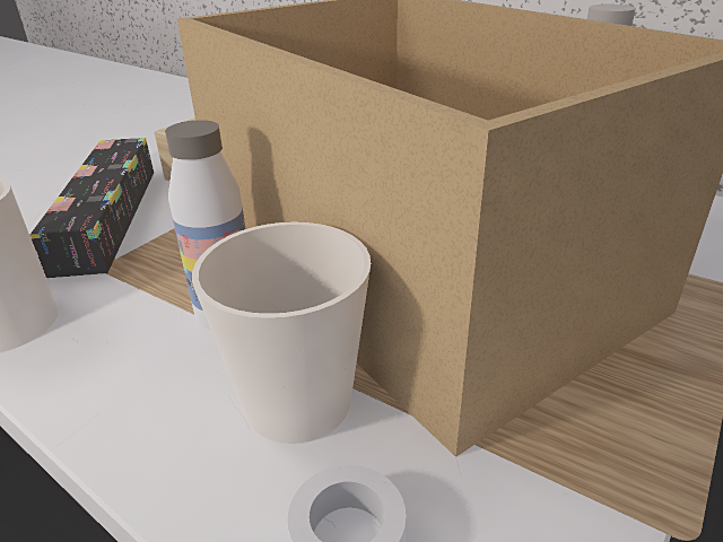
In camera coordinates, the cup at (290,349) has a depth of 25 centimeters.
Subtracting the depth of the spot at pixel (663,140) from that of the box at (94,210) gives 17 centimeters.
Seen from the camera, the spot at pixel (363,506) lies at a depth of 27 centimeters.
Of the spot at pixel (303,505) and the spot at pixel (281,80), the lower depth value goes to the spot at pixel (303,505).
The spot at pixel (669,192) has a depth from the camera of 30 centimeters.
